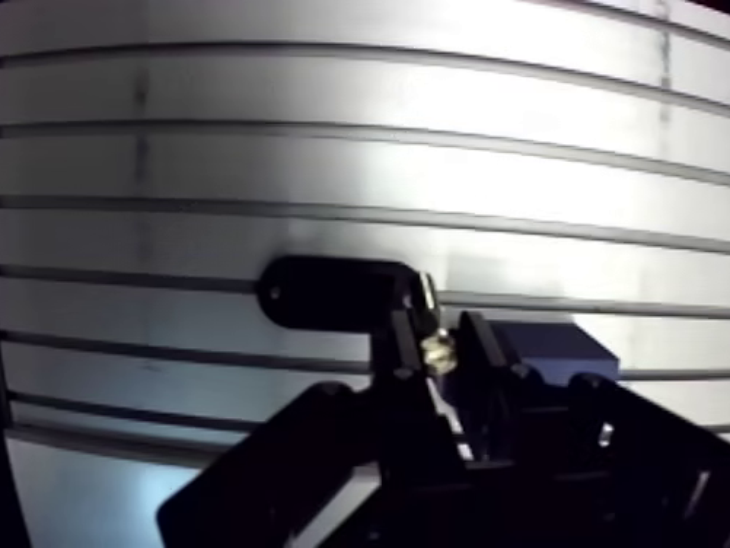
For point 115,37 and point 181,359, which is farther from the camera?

point 181,359

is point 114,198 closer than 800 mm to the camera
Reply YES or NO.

YES

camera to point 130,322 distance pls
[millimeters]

349

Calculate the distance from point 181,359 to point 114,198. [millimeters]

115

